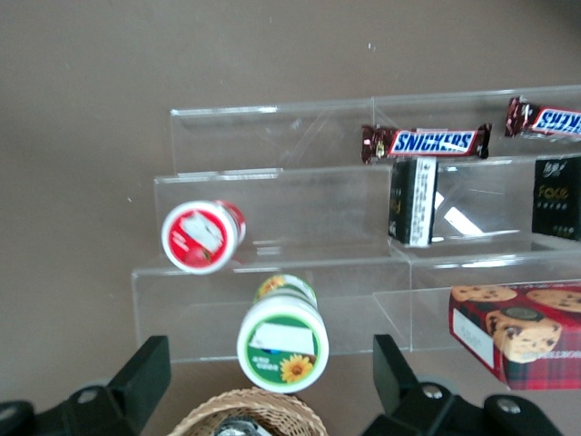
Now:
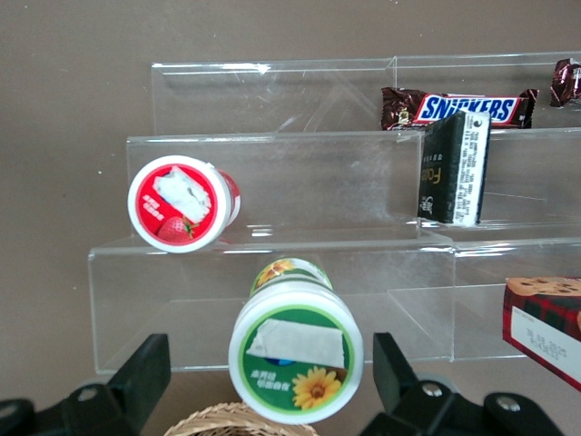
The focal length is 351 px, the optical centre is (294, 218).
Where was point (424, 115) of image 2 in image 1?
[396, 148]
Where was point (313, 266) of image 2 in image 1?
[300, 280]
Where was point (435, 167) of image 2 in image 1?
[397, 199]
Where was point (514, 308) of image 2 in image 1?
[454, 310]
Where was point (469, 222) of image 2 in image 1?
[423, 243]
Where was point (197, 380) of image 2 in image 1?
[214, 370]
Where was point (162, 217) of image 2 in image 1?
[187, 249]
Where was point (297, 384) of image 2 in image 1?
[283, 366]
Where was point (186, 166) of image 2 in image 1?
[204, 210]
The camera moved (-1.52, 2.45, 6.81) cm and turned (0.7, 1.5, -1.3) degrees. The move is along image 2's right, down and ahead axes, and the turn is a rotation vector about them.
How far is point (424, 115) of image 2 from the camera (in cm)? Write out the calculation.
In image 1: (396, 148)
Lens distortion: small
With the camera's turn undone = (396, 148) rotated by (-0.7, -1.5, 1.3) degrees = (387, 155)
Disparity in y = 155 - 115 = 40 px
Pixels from centre = 155 - 218 = -63 px
Depth = (focal length * move down - pixels from centre * move ahead) / disparity = (351 * 2.45 - (-63) * 6.81) / 40 = (859.95 - (-429.03)) / 40 = 1288.98 / 40 = 32.2 cm
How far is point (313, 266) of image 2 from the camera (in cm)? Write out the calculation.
In image 1: (300, 280)
Lens distortion: small
With the camera's turn undone = (300, 280) rotated by (-0.7, -1.5, 1.3) degrees = (289, 284)
Disparity in x = 289 - 313 = -24 px
Pixels from centre = 289 - 294 = -5 px
Depth = (focal length * move right - pixels from centre * move ahead) / disparity = (351 * (-1.52) - (-5) * 6.81) / (-24) = (-533.52 - (-34.05)) / (-24) = -499.47 / (-24) = 20.8 cm
